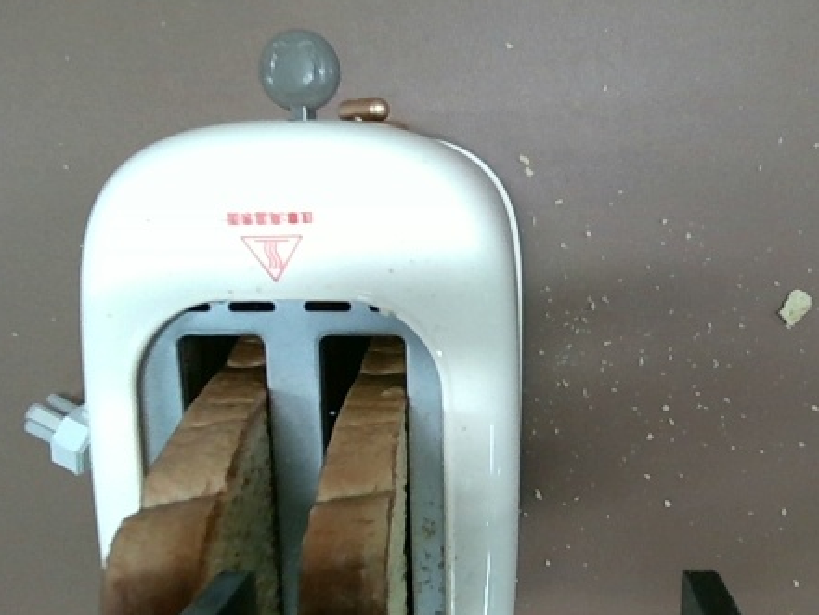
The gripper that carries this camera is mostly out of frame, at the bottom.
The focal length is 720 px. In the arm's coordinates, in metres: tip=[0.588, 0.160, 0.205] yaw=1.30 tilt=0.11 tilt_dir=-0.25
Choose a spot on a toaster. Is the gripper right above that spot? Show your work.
Toaster: pixel (298, 259)
Where the gripper would land: (481, 487)
Gap right in the image ≈ -0.050 m
Gap up in the image ≈ 0.070 m
Image right, in the arm's axes = (cos(yaw), sin(yaw)) = (cos(1.30), sin(1.30)) = (0.267, 0.964)
Image up, in the arm's axes = (-sin(yaw), cos(yaw)) = (-0.964, 0.267)
Move = gap right * image right + gap up * image up = -0.050 * (0.267, 0.964) + 0.070 * (-0.964, 0.267) = (-0.081, -0.030) m
Target = tip + move = (0.588, 0.160) + (-0.081, -0.030) = (0.507, 0.130) m
Length of the move = sqrt((-0.081)^2 + (-0.030)^2) = 0.086 m
Lined up (within 0.02 m)? 0.086 >= 0.02, so no
